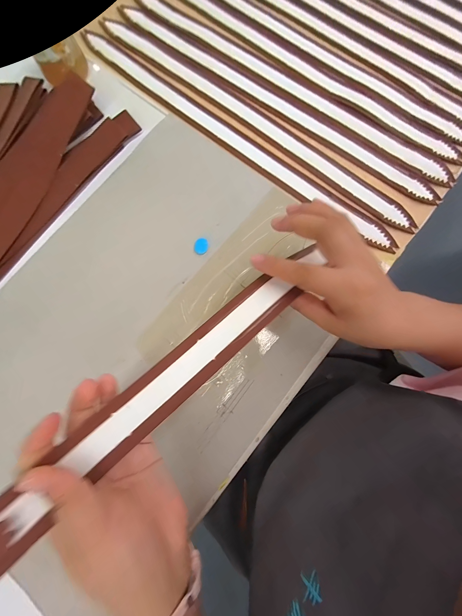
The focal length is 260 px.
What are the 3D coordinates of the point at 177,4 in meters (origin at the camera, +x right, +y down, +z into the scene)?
(-0.087, -0.495, 0.421)

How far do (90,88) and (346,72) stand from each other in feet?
1.23

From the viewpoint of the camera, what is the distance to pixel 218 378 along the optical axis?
30.9 centimetres

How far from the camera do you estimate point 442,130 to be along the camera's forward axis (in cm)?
37.0

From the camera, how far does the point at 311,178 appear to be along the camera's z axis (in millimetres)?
357

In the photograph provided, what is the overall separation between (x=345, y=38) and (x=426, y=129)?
7.70 inches

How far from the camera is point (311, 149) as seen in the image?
36.4cm

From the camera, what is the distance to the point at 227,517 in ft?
1.30

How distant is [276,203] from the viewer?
0.35 m

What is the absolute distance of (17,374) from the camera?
0.35 meters

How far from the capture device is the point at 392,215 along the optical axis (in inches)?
13.54

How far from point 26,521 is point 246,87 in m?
0.53

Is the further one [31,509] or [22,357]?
[22,357]

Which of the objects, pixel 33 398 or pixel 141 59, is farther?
pixel 141 59

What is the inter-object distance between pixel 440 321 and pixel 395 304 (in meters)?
0.08

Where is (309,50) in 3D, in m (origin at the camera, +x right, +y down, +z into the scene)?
(0.122, -0.400, 0.400)

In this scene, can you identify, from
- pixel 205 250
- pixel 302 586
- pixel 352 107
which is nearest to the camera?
pixel 302 586

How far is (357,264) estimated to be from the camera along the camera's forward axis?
0.20m

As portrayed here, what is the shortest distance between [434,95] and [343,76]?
13.7 cm

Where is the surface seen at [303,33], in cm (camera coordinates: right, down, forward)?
(11.3, -43.0, 40.4)

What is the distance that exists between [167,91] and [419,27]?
0.41 meters

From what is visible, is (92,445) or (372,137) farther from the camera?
(372,137)

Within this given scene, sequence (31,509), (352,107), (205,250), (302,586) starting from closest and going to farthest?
1. (31,509)
2. (302,586)
3. (205,250)
4. (352,107)
